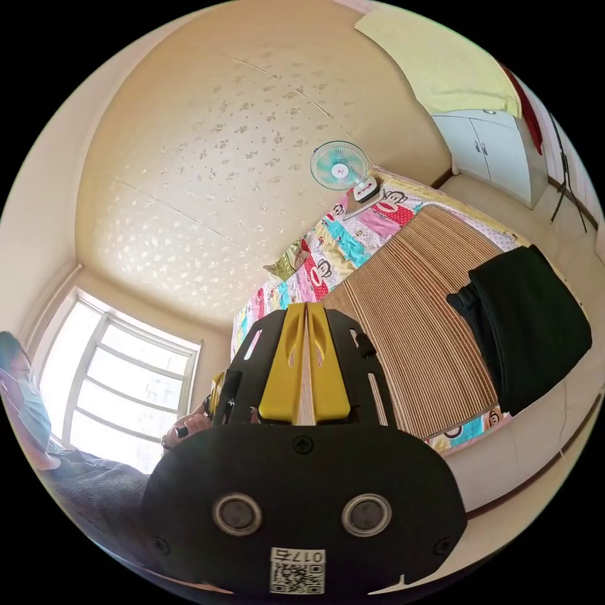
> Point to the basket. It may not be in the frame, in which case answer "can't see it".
can't see it
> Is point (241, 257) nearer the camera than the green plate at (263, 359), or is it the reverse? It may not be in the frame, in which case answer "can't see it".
can't see it
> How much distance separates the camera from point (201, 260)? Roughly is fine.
7 feet
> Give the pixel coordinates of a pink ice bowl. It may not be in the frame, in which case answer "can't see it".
can't see it
